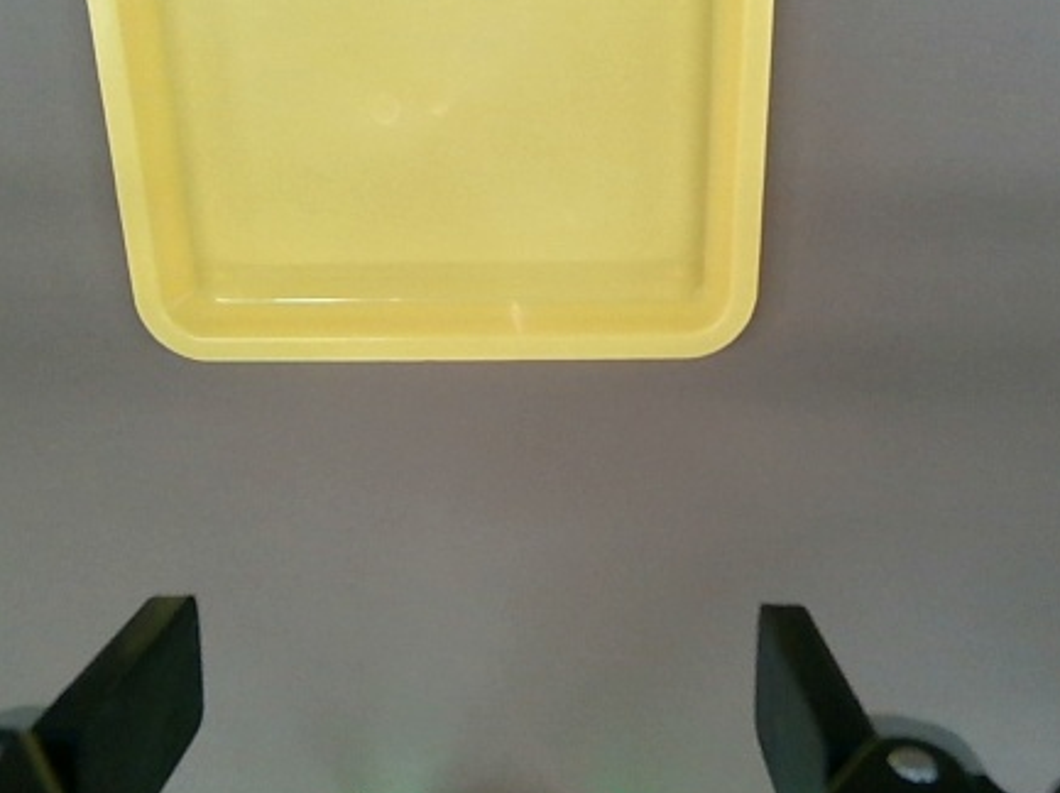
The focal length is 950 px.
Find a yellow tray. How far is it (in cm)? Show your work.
Location: (434, 79)
Edge pixels: (103, 97), (764, 90)
Apparent span = sqrt((764 - 103)**2 + (97 - 90)**2) = 661 px
True span ~ 33.4 cm
Depth = focal length * true span / apparent span = 950 * 33.4 / 661 = 48.0 cm
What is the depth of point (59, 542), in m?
0.588
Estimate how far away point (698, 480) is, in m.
0.565
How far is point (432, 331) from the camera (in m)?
0.517
